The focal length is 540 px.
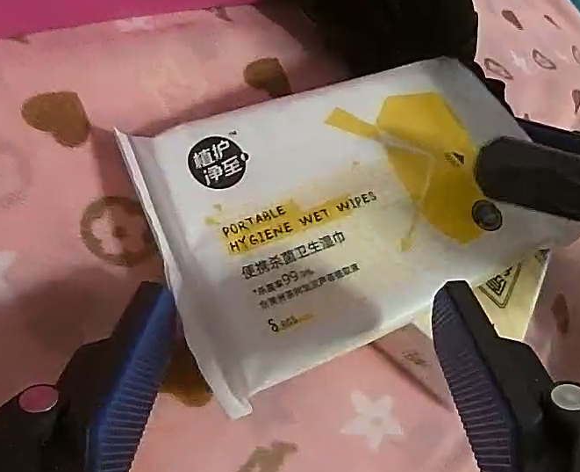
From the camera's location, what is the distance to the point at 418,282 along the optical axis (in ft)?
0.472

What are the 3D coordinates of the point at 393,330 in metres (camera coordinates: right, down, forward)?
(0.027, 0.025, 0.139)

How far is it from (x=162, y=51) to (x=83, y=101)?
3.6 cm

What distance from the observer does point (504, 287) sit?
16.4 centimetres

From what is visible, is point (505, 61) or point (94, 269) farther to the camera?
point (505, 61)

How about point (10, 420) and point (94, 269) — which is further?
point (94, 269)

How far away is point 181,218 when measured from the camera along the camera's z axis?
138mm

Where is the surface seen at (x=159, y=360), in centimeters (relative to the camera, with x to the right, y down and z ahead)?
(-2.7, 2.6, 10.8)

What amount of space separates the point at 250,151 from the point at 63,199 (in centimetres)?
5.3

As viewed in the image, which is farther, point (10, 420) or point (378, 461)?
point (378, 461)

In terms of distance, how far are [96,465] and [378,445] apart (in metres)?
0.101

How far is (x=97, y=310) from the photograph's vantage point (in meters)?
0.127

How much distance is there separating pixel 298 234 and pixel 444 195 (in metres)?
0.047

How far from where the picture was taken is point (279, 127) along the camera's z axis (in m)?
0.155

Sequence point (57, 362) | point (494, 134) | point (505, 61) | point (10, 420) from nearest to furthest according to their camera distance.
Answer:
point (10, 420)
point (57, 362)
point (494, 134)
point (505, 61)

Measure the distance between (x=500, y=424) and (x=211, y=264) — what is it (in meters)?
0.080

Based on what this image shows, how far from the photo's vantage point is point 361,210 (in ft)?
0.488

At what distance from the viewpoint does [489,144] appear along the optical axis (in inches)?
6.07

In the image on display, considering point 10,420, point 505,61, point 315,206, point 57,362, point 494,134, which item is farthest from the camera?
point 505,61

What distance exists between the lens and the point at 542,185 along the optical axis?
0.144 meters

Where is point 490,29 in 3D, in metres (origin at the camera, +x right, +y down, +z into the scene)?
(0.127, -0.126, 0.305)

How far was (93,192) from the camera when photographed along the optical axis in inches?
5.43

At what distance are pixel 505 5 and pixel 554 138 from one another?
210 mm
